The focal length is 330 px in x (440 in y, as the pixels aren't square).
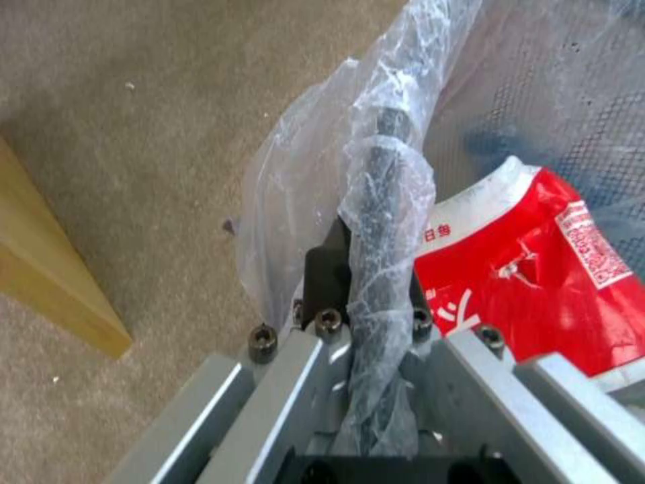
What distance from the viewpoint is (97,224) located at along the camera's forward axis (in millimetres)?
432

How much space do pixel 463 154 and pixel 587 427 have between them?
0.150 metres

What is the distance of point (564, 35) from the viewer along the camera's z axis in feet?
0.487

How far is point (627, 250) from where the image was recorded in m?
0.181

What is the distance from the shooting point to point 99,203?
1.455ft

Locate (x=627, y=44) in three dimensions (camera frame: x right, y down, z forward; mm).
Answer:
(133, -64, 142)

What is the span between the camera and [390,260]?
0.094m

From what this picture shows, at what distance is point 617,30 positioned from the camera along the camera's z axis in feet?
0.460

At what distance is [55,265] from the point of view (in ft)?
0.999

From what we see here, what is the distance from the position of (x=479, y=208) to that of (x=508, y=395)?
0.120 m

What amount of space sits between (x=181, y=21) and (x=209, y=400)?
0.638 m

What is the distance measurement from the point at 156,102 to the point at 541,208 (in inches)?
20.72

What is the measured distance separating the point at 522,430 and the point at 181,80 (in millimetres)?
579

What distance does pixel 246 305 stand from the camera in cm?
39.3

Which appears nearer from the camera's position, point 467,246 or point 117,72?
point 467,246

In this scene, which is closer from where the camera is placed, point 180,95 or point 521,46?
point 521,46

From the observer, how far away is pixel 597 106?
16.3 centimetres

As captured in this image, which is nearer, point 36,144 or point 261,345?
point 261,345

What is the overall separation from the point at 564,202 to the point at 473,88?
0.066m

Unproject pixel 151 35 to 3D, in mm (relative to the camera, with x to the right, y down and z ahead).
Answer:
(-295, -269, 564)

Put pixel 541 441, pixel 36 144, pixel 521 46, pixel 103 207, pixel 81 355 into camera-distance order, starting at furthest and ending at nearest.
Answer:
1. pixel 36 144
2. pixel 103 207
3. pixel 81 355
4. pixel 521 46
5. pixel 541 441

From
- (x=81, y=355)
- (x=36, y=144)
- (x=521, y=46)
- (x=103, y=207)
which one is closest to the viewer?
(x=521, y=46)

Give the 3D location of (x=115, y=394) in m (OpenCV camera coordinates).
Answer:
(-0.228, 0.126, 0.358)
